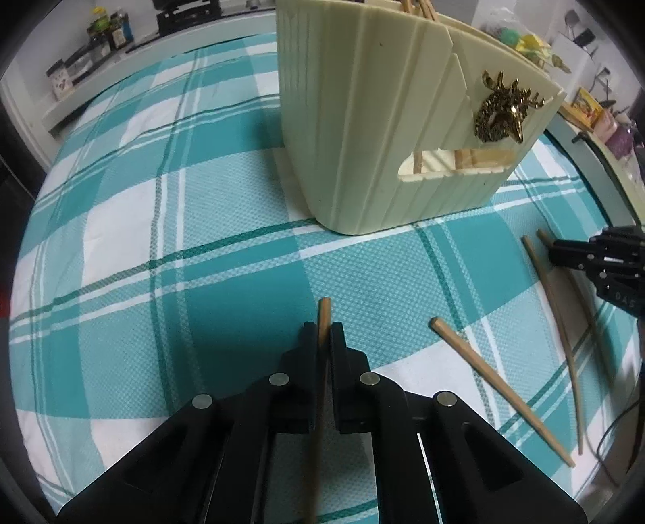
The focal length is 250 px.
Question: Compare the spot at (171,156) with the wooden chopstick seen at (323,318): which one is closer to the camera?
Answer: the wooden chopstick seen at (323,318)

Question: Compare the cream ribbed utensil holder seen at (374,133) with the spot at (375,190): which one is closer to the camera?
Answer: the cream ribbed utensil holder seen at (374,133)

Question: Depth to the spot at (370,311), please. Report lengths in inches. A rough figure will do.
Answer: 5 inches

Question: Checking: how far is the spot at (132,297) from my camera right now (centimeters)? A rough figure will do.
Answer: 12 centimeters

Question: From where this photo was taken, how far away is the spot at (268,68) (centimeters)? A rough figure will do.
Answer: 25 centimeters

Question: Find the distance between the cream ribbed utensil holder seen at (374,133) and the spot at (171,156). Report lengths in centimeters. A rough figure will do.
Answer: 18 centimeters

